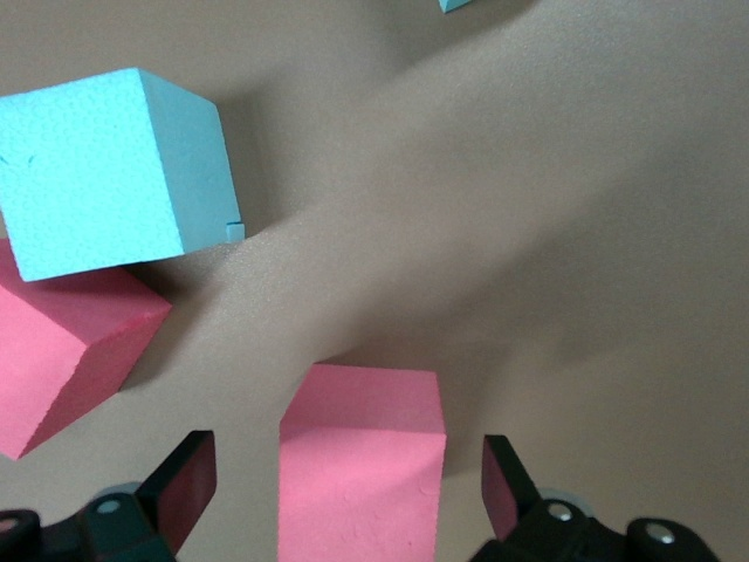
Suppose I flip the picture like a mirror. Where does the light blue block at (115, 176) land relative to the deeper pink block at (363, 430): left or right?
A) left
B) right
-> B)
Sweeping your gaze from the left side of the picture, which of the deeper pink block at (363, 430) or the light blue block at (115, 176) would you notice earlier?
A) the deeper pink block
B) the light blue block
-> B)
If this photo were rotated 90 degrees counterclockwise, would the pinkish-red block at (76, 333) end up nearer the bottom or top?
A) top
B) bottom
-> B)
